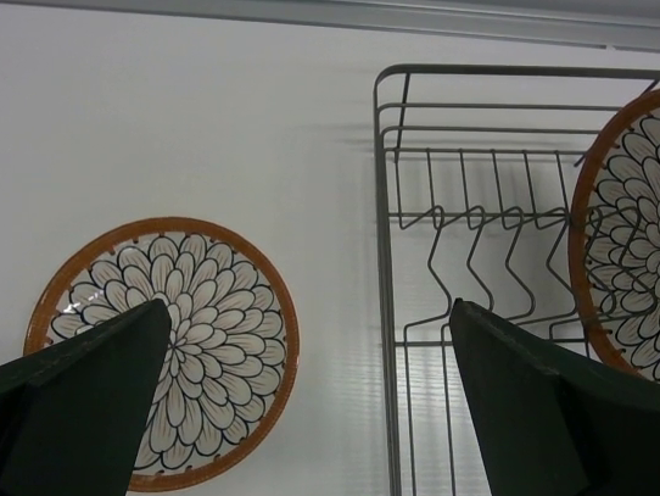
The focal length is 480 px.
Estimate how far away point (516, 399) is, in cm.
9.7
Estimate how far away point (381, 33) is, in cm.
49.0
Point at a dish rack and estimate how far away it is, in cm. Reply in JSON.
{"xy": [482, 146], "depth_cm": 45.7}
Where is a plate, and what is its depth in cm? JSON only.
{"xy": [230, 361], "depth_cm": 38.4}
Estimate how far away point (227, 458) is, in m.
0.347
